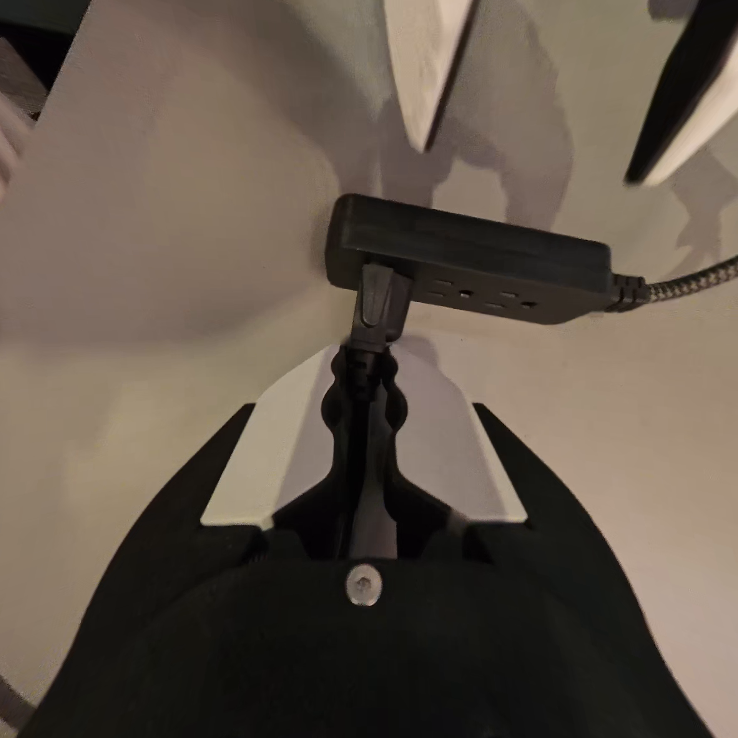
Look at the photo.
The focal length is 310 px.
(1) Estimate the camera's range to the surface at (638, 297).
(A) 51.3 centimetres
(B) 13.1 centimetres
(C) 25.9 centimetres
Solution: (B)
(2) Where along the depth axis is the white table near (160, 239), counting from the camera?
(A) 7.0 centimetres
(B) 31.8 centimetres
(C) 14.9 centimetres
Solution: (C)
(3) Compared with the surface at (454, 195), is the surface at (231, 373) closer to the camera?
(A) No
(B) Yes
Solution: (B)
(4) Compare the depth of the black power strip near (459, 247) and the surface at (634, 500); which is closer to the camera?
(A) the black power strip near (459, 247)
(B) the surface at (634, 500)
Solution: (A)
